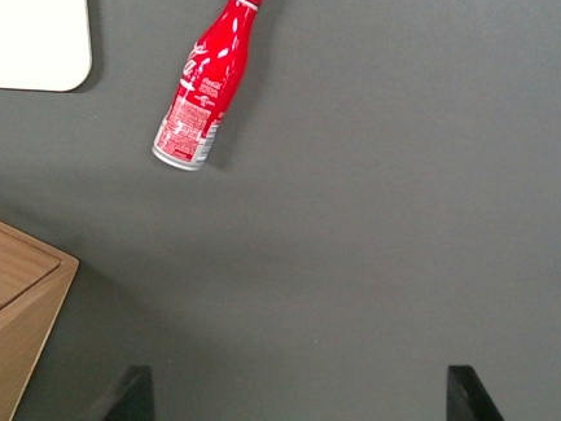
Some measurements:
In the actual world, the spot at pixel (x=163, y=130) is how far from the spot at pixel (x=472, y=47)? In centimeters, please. 31.2 cm
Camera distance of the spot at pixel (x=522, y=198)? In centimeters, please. 51.5 cm
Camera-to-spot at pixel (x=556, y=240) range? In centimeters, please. 52.5 cm
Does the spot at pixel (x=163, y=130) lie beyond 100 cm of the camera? No
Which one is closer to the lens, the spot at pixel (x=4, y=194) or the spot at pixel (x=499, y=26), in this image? The spot at pixel (x=499, y=26)
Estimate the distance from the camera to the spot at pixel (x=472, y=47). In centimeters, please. 47.6 cm
